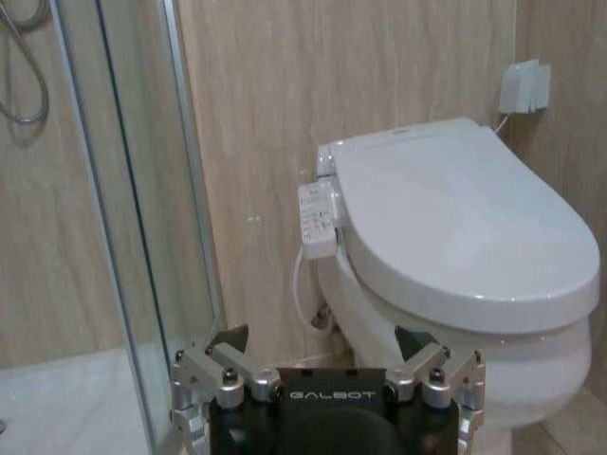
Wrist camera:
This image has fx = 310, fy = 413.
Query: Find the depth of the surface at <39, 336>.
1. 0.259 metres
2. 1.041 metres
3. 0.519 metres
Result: 2
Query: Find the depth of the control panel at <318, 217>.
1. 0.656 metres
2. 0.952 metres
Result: 1
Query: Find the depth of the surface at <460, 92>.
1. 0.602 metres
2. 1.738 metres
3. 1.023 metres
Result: 3
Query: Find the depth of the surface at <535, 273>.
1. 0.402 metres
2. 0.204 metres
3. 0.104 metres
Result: 1
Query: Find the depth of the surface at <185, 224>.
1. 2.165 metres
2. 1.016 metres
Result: 2
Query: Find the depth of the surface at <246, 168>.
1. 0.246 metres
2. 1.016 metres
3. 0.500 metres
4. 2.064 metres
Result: 2
